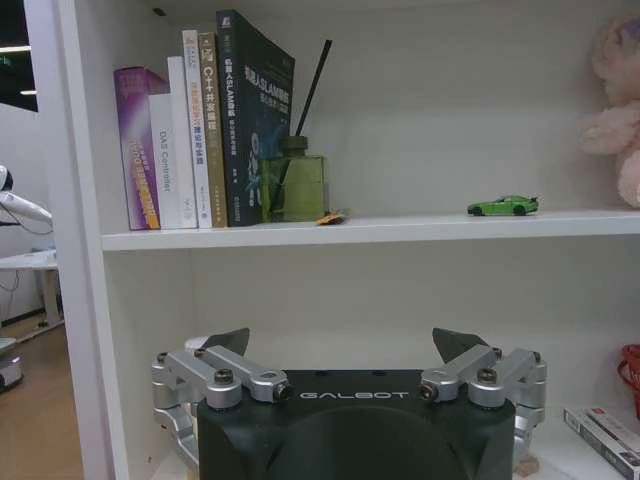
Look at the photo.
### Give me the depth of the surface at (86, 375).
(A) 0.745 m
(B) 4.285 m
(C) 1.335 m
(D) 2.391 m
(A)

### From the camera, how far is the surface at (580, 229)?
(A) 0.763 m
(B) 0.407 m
(B)

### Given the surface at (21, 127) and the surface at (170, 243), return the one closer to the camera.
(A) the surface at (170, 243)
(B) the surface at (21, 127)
(A)

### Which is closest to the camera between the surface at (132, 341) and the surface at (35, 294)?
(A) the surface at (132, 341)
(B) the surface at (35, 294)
(A)

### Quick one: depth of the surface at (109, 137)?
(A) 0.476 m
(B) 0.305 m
(A)

